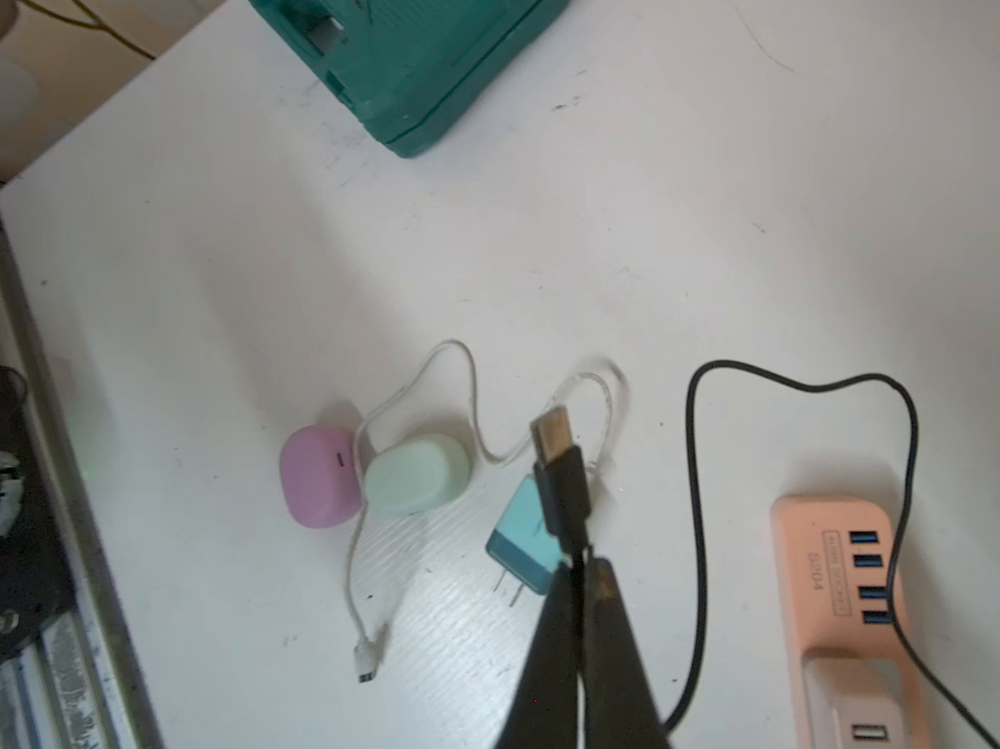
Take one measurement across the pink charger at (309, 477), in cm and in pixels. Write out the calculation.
Actual size ≈ 4.3 cm
Edges: (282, 482), (354, 470)
Size in the image = √((354 − 282)² + (482 − 470)²) = 73 px
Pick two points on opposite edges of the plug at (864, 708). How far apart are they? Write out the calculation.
Actual size ≈ 3.6 cm
Edges: (808, 713), (903, 706)
Size in the image = √((903 − 808)² + (713 − 706)²) = 95 px
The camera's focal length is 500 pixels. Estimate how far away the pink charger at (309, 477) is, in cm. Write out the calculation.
Depth = focal length × actual size ÷ size in the image = 500 × 4.3 ÷ 73 = 29.5 cm
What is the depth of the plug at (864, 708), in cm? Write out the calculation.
Depth = focal length × actual size ÷ size in the image = 500 × 3.6 ÷ 95 = 18.9 cm
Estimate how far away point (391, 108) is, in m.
0.329
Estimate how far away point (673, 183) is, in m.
0.330
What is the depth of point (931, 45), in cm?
32.1
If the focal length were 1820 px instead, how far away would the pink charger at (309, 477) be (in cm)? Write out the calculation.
Depth = focal length × actual size ÷ size in the image = 1820 × 4.3 ÷ 73 = 107.2 cm
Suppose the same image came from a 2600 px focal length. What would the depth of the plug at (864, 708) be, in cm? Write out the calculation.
Depth = focal length × actual size ÷ size in the image = 2600 × 3.6 ÷ 95 = 98.5 cm
